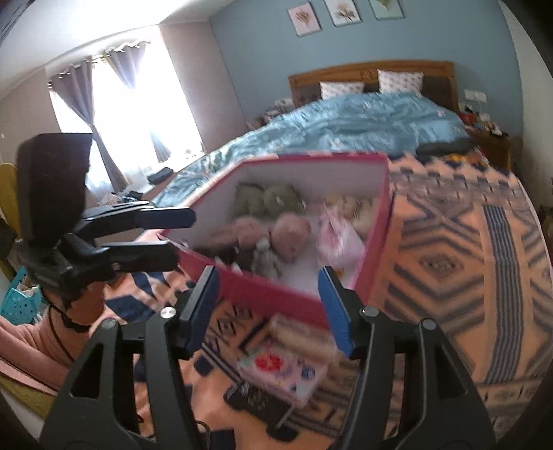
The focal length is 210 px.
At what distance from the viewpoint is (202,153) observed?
2395mm

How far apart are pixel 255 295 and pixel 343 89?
197.9 centimetres

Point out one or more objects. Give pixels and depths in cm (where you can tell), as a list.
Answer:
- pink box (276,294): 17.1 cm
- blanket (466,277)
- green plush (266,200): 37.9 cm
- pink floral drawstring pouch (337,235): 27.7 cm
- beige carton (304,334): 17.3 cm
- floral box (283,373): 15.6 cm

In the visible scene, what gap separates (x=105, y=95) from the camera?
1.52 m

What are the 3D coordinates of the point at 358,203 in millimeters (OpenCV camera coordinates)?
(140, -23, 310)

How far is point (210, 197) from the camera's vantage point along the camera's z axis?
38.0 cm

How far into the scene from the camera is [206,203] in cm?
37.5

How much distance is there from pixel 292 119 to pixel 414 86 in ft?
3.60

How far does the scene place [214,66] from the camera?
7.201 ft

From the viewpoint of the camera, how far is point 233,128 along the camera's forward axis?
260.6 cm

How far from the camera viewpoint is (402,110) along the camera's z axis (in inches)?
43.35

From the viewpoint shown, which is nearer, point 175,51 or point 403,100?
point 403,100

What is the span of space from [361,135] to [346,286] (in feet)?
2.63

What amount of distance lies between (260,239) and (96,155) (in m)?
2.31

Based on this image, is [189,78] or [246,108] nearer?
[189,78]

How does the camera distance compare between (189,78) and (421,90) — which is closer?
(421,90)

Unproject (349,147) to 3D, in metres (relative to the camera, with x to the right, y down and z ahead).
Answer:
(0.304, -0.262, 0.724)

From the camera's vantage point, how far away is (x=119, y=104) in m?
1.67
